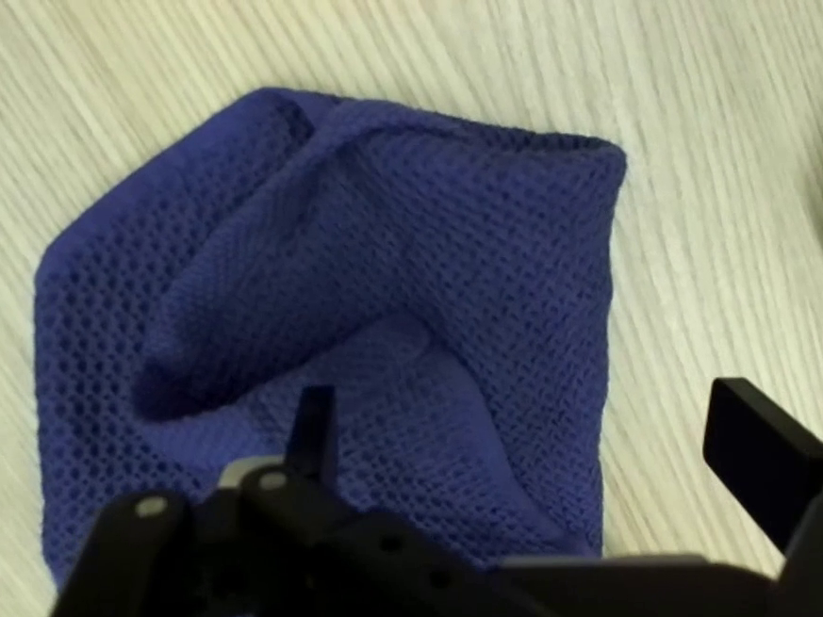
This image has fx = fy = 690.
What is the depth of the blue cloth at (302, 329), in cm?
20.0
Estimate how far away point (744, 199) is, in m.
0.230
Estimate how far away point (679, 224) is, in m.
0.230
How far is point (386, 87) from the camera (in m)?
0.210
